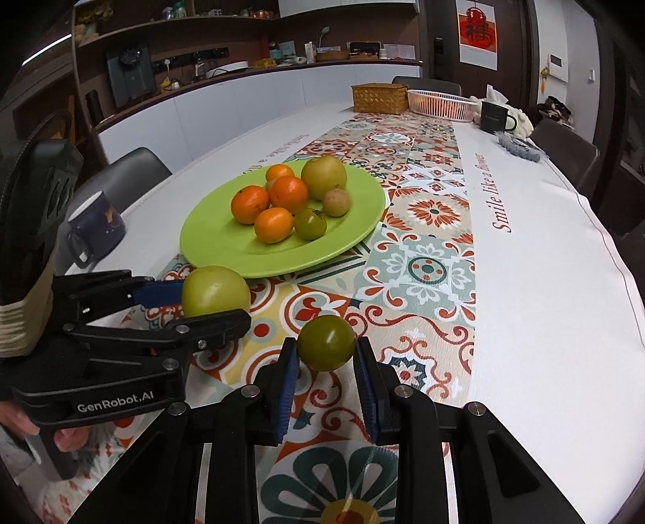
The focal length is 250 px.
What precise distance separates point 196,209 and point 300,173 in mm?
139

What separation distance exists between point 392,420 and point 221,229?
0.244 m

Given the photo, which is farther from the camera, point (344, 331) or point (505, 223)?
point (505, 223)

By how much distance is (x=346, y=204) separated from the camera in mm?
228

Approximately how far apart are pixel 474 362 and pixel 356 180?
219 millimetres

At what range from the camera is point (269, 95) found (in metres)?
1.242

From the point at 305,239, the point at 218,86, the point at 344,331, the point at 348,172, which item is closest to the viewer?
the point at 344,331

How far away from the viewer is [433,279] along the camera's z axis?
18.1cm

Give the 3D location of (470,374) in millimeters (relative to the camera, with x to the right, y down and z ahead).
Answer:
(89, 60, 127)

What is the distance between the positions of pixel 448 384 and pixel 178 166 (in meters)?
1.216

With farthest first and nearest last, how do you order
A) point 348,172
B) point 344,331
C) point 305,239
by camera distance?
point 348,172 → point 305,239 → point 344,331

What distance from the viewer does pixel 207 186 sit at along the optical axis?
1.197 ft

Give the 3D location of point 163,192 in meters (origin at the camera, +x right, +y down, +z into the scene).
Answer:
(-0.319, -0.166, 0.392)

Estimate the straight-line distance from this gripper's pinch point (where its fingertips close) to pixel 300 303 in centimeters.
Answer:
5.6

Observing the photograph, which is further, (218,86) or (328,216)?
(218,86)

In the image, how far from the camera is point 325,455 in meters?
0.107

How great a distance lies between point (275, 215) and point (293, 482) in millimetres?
194

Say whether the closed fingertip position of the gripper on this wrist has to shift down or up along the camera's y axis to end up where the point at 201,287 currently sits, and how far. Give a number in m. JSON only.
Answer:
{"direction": "up", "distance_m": 0.031}

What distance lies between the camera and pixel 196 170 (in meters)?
0.442

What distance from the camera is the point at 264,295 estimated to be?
0.612 ft

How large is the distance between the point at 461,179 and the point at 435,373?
289 millimetres

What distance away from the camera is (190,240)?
0.221m

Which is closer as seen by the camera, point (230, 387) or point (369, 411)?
point (369, 411)

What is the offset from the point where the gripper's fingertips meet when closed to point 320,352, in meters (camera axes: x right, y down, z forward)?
(-0.004, -0.003, -0.021)

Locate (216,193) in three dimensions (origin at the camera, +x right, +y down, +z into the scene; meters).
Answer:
(-0.142, -0.109, 0.287)

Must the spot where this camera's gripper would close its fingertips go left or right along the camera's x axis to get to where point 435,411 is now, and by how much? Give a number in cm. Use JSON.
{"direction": "right", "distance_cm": 3.3}

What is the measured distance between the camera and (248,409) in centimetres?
6.9
